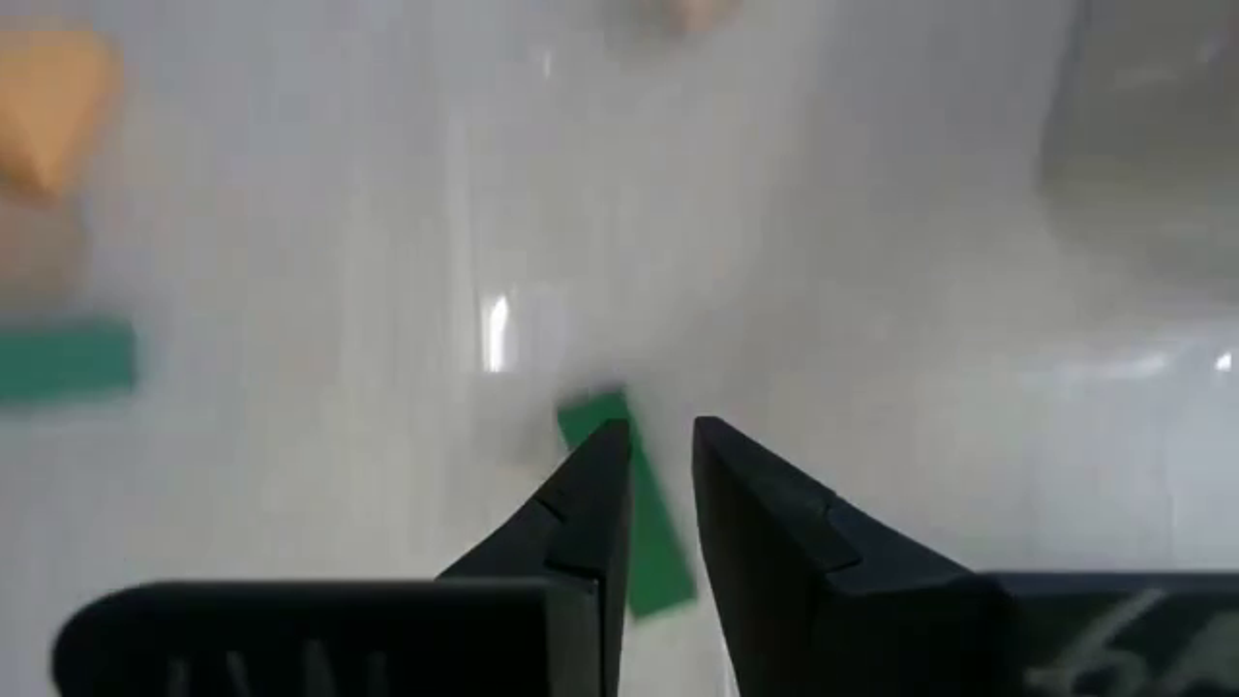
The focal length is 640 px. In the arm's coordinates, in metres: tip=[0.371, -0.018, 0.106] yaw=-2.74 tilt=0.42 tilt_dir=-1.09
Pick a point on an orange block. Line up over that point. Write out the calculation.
Orange block: at (59, 60)
Where the gripper would land: (658, 418)
Offset right in the image ≈ -0.203 m
Offset up in the image ≈ 0.122 m
Image right, in the arm's axes = (cos(yaw), sin(yaw)) = (cos(-2.74), sin(-2.74)) = (-0.920, -0.391)
Image up, in the arm's axes = (-sin(yaw), cos(yaw)) = (0.391, -0.920)
Move = offset right × image right + offset up × image up = -0.203 × (-0.920, -0.391) + 0.122 × (0.391, -0.920) = (0.234, -0.033) m
Target = tip + move = (0.371, -0.018) + (0.234, -0.033) = (0.605, -0.051) m
Distance to move = √(0.234² + (-0.033)²) = 0.236 m
Lined up before the move (within 0.02 m)? 0.236 ≥ 0.02, so no
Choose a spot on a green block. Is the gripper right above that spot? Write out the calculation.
Green block: at (66, 359)
Where the gripper would land: (658, 418)
Offset right in the image ≈ -0.195 m
Offset up in the image ≈ 0.021 m
Image right, in the arm's axes = (cos(yaw), sin(yaw)) = (cos(-2.74), sin(-2.74)) = (-0.920, -0.391)
Image up, in the arm's axes = (-sin(yaw), cos(yaw)) = (0.391, -0.920)
Move = offset right × image right + offset up × image up = -0.195 × (-0.920, -0.391) + 0.021 × (0.391, -0.920) = (0.188, 0.057) m
Target = tip + move = (0.371, -0.018) + (0.188, 0.057) = (0.559, 0.039) m
Distance to move = √(0.188² + 0.057²) = 0.196 m
Lined up (within 0.02 m)? 0.196 ≥ 0.02, so no
